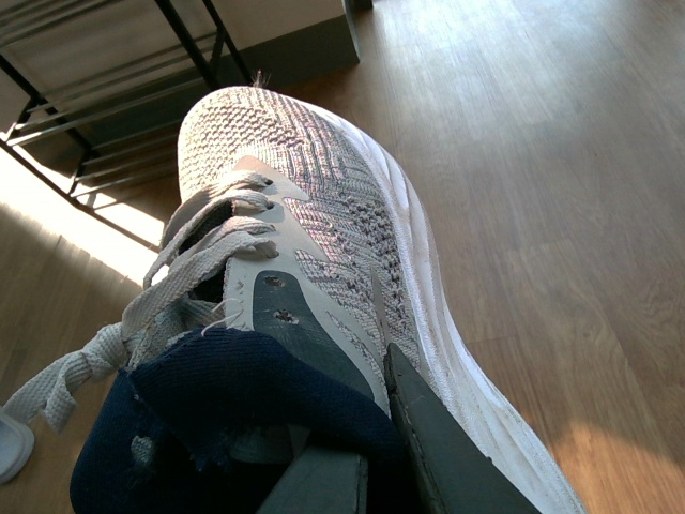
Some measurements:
Query: So which is further, the spot at pixel (435, 25) or the spot at pixel (592, 411)?
Result: the spot at pixel (435, 25)
Query: Find the distance between the spot at pixel (430, 458) and the spot at pixel (286, 247). Round it.
Result: 6 centimeters
Query: From the camera, how far is the spot at pixel (430, 458)? Round it.
Result: 6 centimeters
